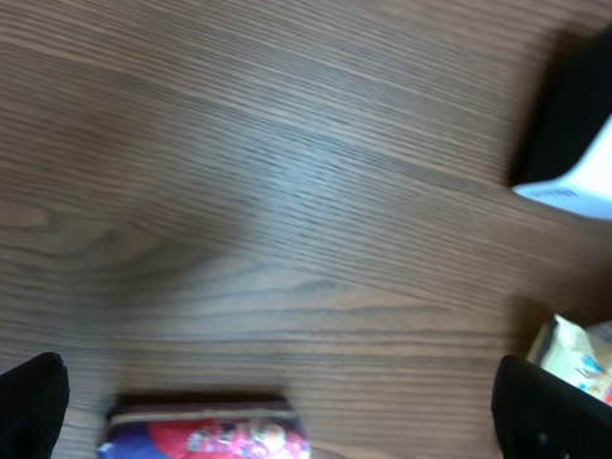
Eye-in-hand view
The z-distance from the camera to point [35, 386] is 7.8 centimetres.
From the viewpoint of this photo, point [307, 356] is 29.1 centimetres away.
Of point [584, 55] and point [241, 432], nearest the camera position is point [241, 432].
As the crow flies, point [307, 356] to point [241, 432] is 7.3 centimetres.
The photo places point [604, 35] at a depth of 26.4 centimetres.
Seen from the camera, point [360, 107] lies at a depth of 27.2 centimetres.
